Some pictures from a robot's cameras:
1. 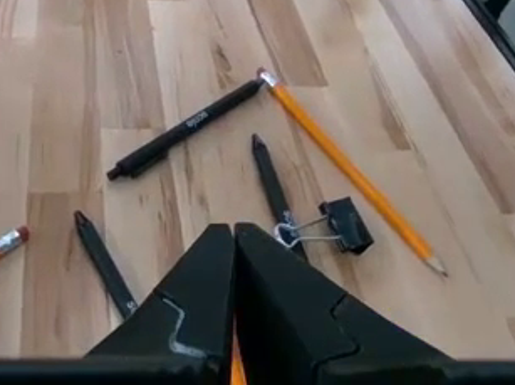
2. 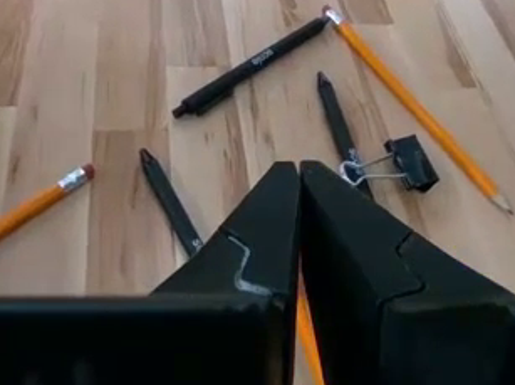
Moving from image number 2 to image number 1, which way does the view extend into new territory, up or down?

up

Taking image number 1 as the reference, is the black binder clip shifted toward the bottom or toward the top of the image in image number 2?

toward the top

